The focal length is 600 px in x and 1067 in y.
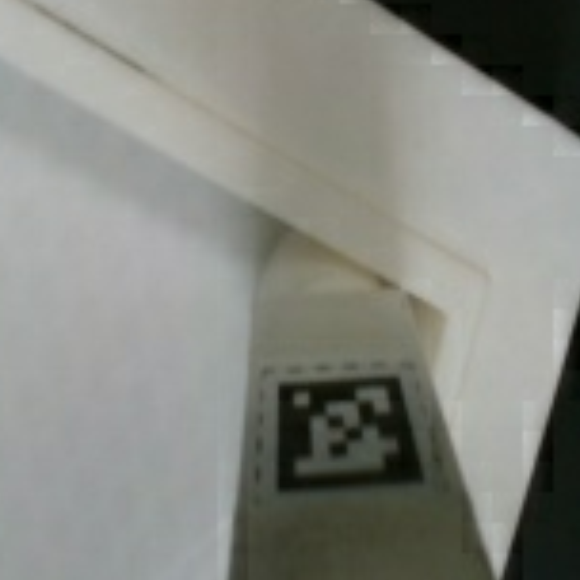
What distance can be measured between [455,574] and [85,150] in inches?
4.14

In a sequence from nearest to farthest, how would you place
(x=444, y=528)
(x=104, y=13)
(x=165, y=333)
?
(x=444, y=528)
(x=104, y=13)
(x=165, y=333)

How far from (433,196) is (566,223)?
0.094 feet

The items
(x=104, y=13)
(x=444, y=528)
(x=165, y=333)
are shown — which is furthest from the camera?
(x=165, y=333)

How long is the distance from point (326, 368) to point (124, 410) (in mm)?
76

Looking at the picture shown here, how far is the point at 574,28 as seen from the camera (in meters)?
0.14

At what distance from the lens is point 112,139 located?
0.14 m

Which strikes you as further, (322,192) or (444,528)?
(322,192)

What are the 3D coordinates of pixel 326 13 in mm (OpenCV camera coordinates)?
(7, -29, 112)

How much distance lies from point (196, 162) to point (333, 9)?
30 millimetres

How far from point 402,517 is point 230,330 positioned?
85 mm

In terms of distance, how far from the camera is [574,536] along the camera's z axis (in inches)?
6.62

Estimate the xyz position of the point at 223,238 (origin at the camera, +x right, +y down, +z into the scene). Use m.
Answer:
(-0.016, -0.007, 0.145)

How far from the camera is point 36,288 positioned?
0.14 m

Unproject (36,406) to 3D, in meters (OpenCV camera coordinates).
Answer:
(-0.062, 0.016, 0.150)

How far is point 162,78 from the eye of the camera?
4.44 inches

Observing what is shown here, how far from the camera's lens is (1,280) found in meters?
0.14

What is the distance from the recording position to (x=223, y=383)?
0.15 metres

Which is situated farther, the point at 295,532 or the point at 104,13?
the point at 104,13

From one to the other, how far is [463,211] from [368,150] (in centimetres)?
2.1

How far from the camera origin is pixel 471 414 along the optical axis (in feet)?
0.42

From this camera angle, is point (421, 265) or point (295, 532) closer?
point (295, 532)

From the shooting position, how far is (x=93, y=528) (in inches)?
6.16
